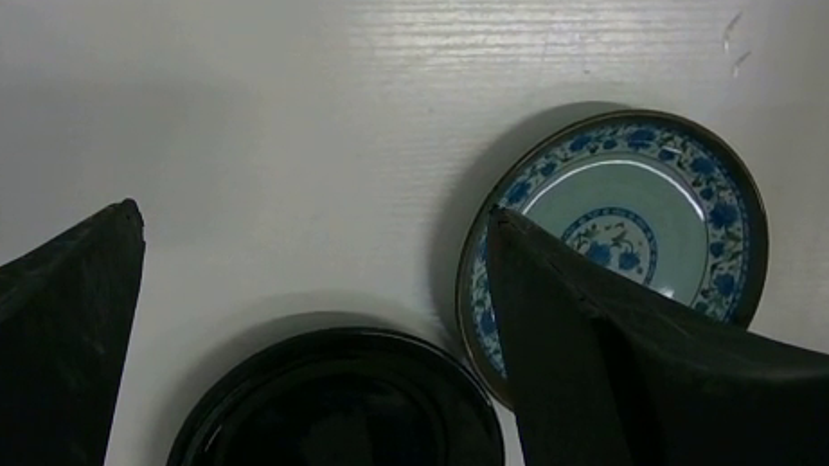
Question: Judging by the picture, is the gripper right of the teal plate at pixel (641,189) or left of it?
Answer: left

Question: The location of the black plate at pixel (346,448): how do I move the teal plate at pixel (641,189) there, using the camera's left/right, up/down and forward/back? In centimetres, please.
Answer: 13.2 left, 11.2 down and 1.1 back

